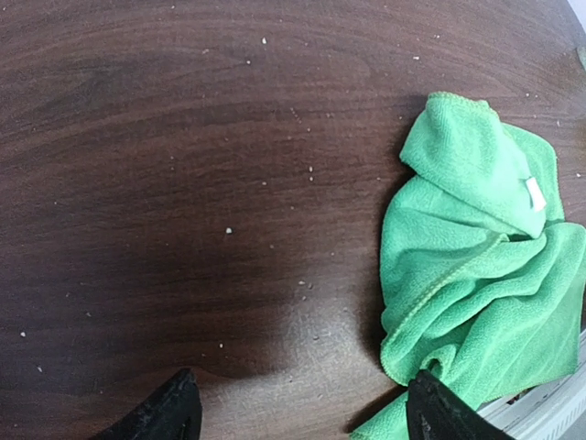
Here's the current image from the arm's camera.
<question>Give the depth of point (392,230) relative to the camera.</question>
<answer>7.0 inches</answer>
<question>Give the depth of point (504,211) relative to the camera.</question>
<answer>7.1 inches</answer>
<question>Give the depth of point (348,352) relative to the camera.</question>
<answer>6.7 inches</answer>
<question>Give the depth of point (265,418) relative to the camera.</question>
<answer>6.0 inches</answer>
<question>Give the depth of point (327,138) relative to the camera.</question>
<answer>7.1 inches</answer>
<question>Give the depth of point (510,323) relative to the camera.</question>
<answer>6.9 inches</answer>
